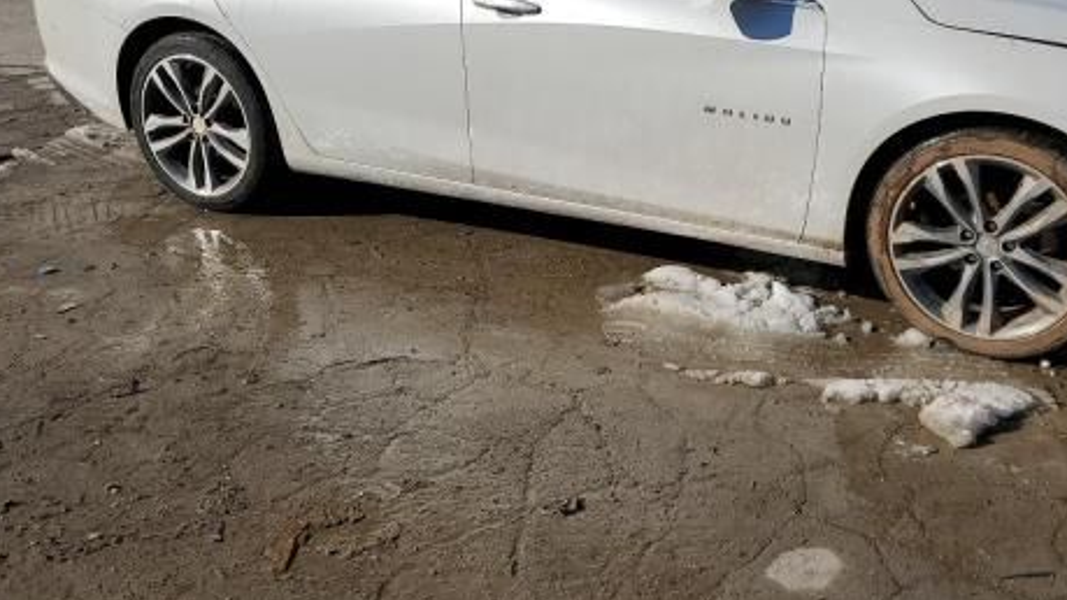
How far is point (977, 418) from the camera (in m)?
3.44
